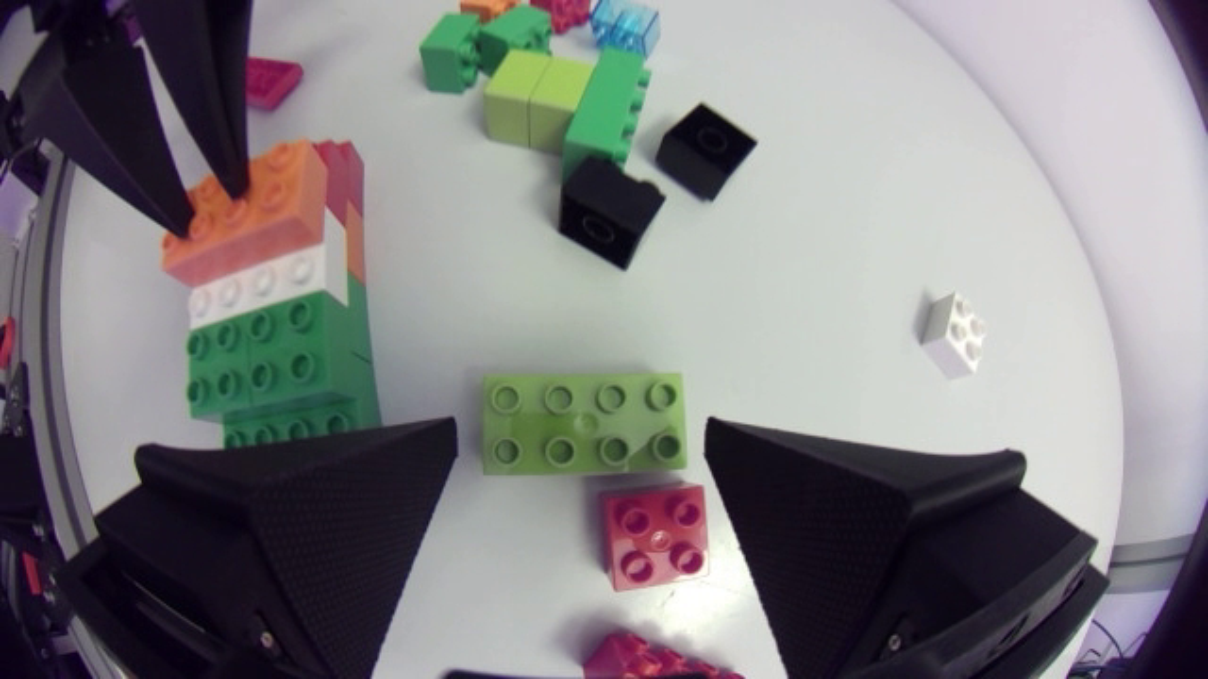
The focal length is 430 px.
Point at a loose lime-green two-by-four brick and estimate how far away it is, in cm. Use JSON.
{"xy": [582, 408], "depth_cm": 12.8}
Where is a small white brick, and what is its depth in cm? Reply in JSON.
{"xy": [957, 334], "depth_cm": 15.2}
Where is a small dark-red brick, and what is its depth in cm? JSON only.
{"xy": [655, 534], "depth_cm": 11.8}
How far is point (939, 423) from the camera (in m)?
0.16
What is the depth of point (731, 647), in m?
0.12
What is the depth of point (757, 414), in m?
0.15
